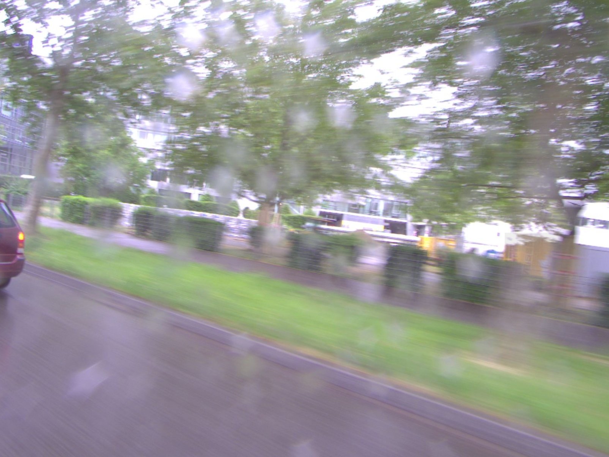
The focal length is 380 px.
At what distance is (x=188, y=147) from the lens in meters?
20.7

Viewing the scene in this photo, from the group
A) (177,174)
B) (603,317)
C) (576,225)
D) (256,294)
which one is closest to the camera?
(256,294)

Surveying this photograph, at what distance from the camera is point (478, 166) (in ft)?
28.1

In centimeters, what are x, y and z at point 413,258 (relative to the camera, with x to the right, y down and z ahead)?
(384, 100, 1309)

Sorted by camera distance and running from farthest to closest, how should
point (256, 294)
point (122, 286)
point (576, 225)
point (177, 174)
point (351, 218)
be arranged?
1. point (351, 218)
2. point (177, 174)
3. point (576, 225)
4. point (256, 294)
5. point (122, 286)

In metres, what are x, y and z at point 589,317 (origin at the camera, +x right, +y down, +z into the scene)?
(9.80, 2.96, 12.50)

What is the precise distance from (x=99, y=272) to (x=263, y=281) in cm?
454

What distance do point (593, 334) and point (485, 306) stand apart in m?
2.89

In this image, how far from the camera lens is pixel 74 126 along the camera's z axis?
19783mm

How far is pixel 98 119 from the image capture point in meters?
18.6

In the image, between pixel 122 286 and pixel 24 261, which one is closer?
pixel 24 261

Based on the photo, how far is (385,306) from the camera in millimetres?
9069

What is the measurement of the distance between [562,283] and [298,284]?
31.7 ft

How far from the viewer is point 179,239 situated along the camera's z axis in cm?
2014

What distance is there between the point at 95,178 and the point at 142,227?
17.8 m

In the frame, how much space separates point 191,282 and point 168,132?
13.3 m

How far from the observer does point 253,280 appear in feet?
32.8

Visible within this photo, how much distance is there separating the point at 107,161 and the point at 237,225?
13.9 m

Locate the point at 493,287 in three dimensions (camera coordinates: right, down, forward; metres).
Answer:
(6.01, 1.81, 11.66)

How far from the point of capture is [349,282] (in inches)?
532

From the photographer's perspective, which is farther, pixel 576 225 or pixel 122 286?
pixel 576 225

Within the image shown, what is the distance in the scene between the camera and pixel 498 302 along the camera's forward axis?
37.7ft

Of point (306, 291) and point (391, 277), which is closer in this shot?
point (306, 291)
